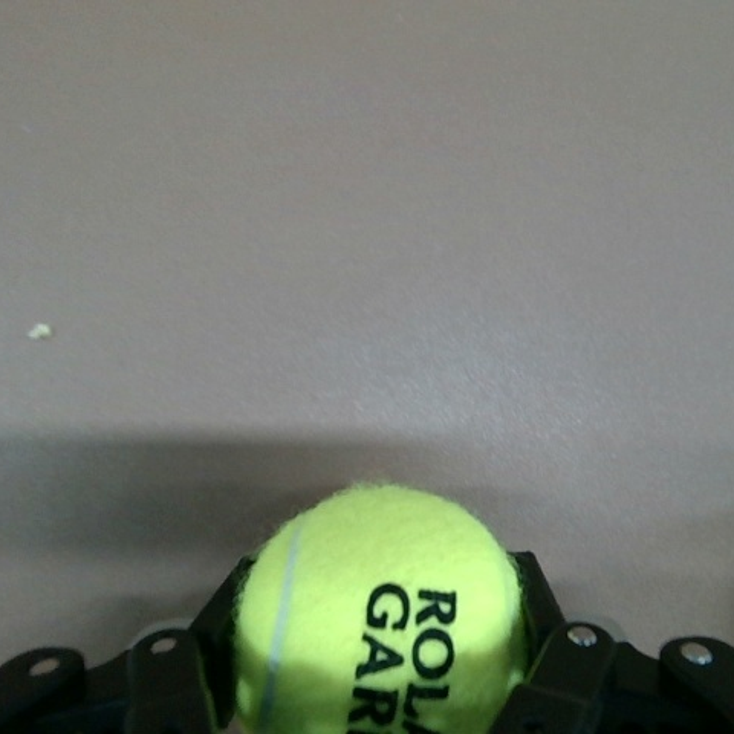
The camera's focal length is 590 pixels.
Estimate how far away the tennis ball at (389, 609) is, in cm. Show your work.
Actual size: about 6.0 cm
Edge pixels: (236, 609), (520, 609)
Apparent size = 520 - 236 = 284 px
Depth = focal length * actual size / apparent size = 590 * 6.0 / 284 = 12.5 cm
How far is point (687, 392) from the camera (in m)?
0.184
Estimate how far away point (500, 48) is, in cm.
19.3
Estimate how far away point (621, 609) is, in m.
0.172
